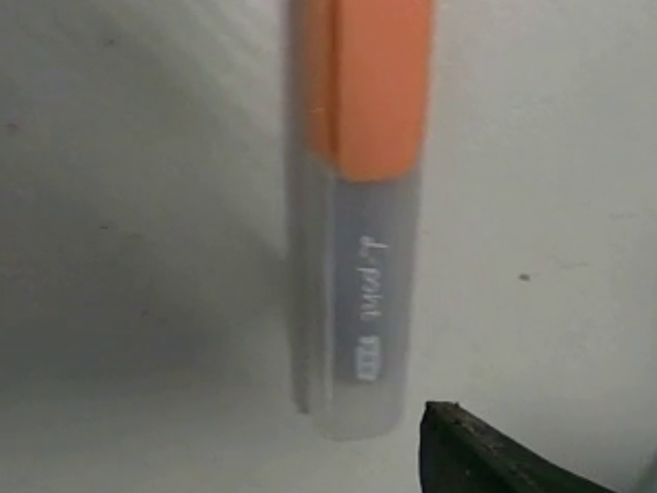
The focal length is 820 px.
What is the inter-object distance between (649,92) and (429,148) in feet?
0.156

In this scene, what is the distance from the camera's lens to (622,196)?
0.196m

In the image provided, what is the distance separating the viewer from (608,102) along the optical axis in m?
0.183

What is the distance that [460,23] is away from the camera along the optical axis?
167mm

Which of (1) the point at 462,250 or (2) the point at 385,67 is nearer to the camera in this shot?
(2) the point at 385,67

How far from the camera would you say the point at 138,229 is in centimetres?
17.2

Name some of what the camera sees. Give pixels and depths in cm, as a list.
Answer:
- orange-capped marker (362, 173): 16.0 cm

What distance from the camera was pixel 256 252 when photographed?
7.15 inches

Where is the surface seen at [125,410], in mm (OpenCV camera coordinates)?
(-50, 41, 196)

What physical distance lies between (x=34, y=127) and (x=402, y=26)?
0.234 ft

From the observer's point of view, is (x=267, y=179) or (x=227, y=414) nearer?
(x=267, y=179)

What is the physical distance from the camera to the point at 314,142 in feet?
0.529

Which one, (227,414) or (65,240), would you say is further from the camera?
(227,414)

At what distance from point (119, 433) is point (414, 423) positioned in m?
0.078

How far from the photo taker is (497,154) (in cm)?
18.4

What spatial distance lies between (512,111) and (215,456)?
111 millimetres

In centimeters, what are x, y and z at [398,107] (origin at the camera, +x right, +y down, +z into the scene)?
(1.2, -2.5, 15.5)

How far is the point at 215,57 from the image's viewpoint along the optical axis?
0.518 ft
